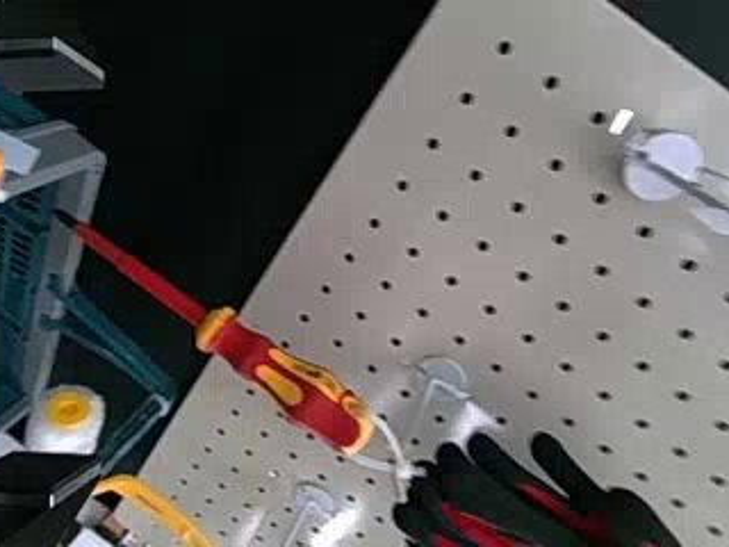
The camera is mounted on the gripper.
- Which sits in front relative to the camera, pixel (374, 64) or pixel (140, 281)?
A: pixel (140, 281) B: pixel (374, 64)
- A
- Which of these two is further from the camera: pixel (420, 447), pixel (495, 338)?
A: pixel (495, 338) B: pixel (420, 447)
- B
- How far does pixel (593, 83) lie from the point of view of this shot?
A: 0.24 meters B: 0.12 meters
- A
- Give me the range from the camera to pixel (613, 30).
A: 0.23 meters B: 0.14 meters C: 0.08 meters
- A
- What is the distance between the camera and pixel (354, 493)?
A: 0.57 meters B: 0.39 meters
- B
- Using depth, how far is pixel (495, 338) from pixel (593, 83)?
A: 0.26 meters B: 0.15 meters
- B
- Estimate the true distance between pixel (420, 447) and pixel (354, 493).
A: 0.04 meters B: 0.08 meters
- B
